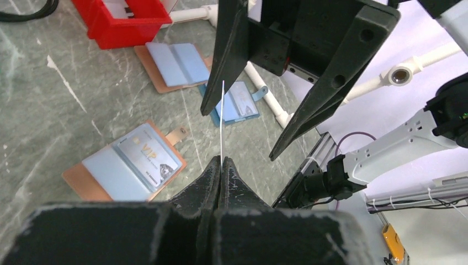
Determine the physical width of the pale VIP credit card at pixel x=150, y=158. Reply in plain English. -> Close to 9.4 centimetres.
